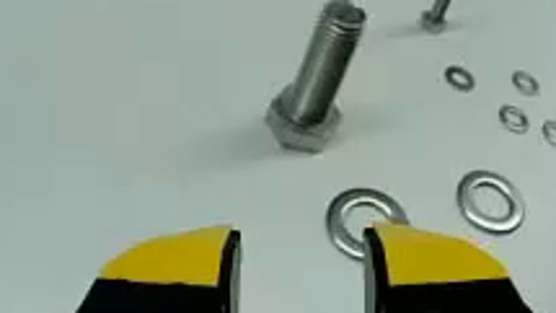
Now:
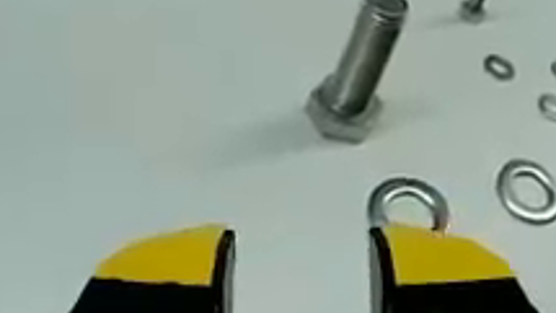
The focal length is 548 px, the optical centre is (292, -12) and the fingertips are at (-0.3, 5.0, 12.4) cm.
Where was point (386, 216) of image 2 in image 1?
[344, 226]
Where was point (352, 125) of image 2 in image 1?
[311, 135]
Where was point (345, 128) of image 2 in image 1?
[303, 138]
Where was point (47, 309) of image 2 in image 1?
out of view
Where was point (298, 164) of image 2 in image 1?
[259, 173]
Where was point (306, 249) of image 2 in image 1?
[283, 256]
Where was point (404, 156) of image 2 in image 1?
[363, 166]
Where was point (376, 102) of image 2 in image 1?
[334, 112]
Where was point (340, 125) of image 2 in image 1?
[299, 135]
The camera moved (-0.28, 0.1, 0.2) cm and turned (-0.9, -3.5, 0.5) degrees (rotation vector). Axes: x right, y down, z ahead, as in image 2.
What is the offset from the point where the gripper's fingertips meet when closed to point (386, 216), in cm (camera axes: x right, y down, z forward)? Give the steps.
In image 1: (344, 226)
Lens distortion: too large to triangulate
Estimated depth ≈ 20.7 cm
Right of the camera ≈ 3.8 cm
Down from the camera ≈ 9.3 cm
From the fingertips = (right, down, depth) - fingertips = (3.8, 9.3, 20.7) - (-0.3, 5.0, 12.4) = (4.1, 4.3, 8.3) cm
Between the fingers? no
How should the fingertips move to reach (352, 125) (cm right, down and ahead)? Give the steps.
In image 1: (311, 135)
Lens distortion: small
With the camera's turn undone = (311, 135) rotated by (0.9, 3.5, -0.5) degrees = (346, 126)
Shift in x = 346 - 352 = -6 px, too small to triangulate
Estimated depth ≈ 23.3 cm
Right of the camera ≈ 2.6 cm
Down from the camera ≈ 6.0 cm
From the fingertips = (right, down, depth) - fingertips = (2.6, 6.0, 23.3) - (-0.3, 5.0, 12.4) = (2.9, 1.0, 10.9) cm
Between the fingers? no
